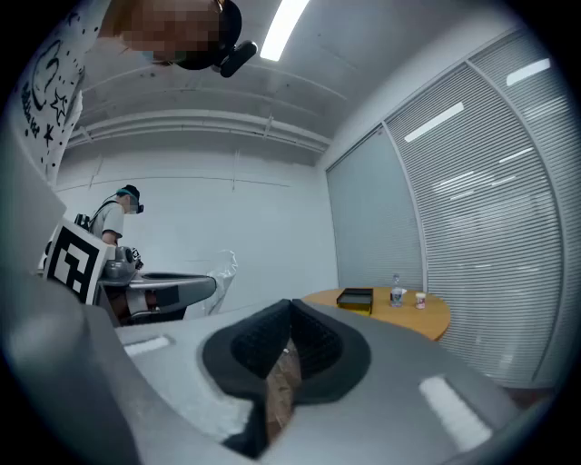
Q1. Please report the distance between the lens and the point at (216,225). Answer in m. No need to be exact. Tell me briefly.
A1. Depth: 1.6 m.

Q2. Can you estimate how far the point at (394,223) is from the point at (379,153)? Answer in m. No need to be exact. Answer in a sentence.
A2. The distance is about 0.8 m.

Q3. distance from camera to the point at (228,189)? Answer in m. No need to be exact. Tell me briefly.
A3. Roughly 1.8 m.

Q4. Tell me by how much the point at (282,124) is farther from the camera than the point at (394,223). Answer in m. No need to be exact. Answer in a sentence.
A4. That's about 0.5 m.

